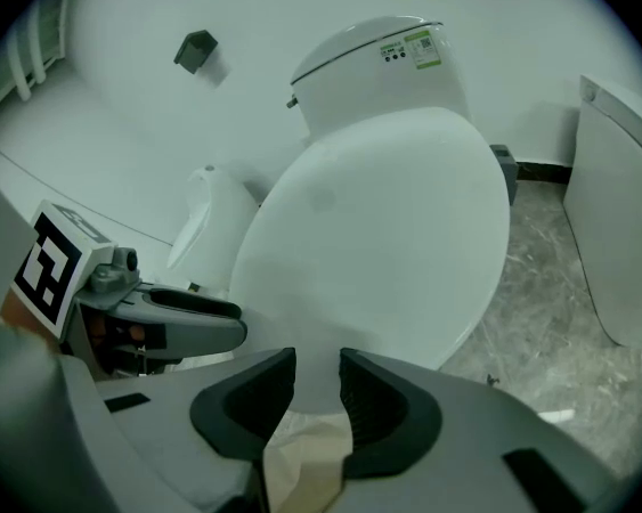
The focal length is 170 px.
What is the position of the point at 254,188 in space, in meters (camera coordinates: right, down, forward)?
(-0.500, -0.517, 1.207)

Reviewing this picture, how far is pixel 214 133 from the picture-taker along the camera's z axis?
0.83 meters

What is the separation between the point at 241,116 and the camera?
0.71 meters

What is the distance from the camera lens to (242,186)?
95.9 cm

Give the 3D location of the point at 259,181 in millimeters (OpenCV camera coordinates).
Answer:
(-438, -535, 1131)

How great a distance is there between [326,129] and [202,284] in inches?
40.59

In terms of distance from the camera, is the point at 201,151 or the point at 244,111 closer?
the point at 244,111

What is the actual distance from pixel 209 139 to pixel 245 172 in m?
0.34

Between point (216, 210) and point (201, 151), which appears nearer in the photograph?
point (216, 210)

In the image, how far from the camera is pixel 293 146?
81.3 cm

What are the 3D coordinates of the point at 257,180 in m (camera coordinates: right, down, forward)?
(-0.452, -0.541, 1.122)

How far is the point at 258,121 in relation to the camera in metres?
0.72

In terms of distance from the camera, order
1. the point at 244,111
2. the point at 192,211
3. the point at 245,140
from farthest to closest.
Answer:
1. the point at 192,211
2. the point at 245,140
3. the point at 244,111

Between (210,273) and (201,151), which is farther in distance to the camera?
(201,151)

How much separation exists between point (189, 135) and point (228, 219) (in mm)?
745

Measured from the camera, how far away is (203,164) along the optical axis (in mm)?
1098

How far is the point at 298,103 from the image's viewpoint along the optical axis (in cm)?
35.6

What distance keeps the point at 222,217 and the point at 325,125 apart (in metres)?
0.71

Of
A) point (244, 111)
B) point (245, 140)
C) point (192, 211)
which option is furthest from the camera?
point (192, 211)

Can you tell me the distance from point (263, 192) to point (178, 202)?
2.704ft

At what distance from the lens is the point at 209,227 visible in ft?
2.55

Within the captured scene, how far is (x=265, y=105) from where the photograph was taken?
2.079 feet

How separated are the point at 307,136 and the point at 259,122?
26.7cm
